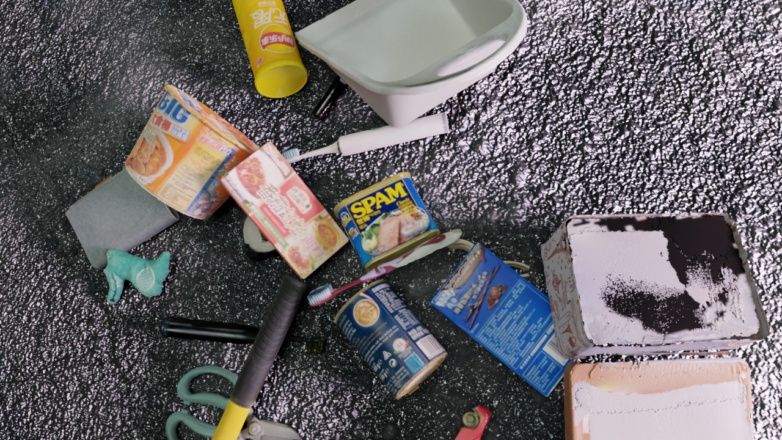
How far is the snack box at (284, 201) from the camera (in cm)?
66.7
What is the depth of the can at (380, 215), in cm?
66.1
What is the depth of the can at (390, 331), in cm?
61.8
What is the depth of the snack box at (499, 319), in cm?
60.2
